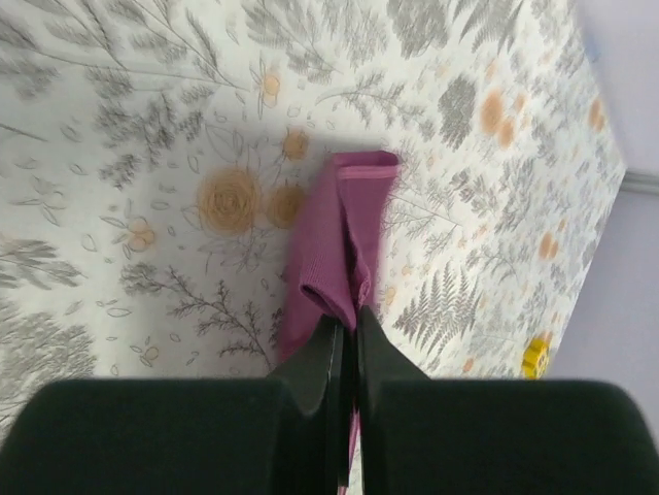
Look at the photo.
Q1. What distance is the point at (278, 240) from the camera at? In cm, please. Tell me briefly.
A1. Estimated at 28.7 cm.

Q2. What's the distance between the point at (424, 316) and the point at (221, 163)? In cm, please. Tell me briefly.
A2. About 26.4 cm.

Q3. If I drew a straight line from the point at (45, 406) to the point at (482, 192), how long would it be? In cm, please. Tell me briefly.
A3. It comes to 45.5 cm.

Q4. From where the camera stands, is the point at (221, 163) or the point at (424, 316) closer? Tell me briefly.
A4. Should be the point at (221, 163).

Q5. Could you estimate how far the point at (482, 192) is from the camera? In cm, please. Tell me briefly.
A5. The camera is 44.7 cm from the point at (482, 192).

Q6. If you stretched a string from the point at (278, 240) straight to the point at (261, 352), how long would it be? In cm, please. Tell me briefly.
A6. Roughly 7.7 cm.

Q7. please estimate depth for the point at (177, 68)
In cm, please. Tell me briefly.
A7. It's 22.0 cm away.

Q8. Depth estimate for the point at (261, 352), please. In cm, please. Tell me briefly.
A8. 30.1 cm from the camera.

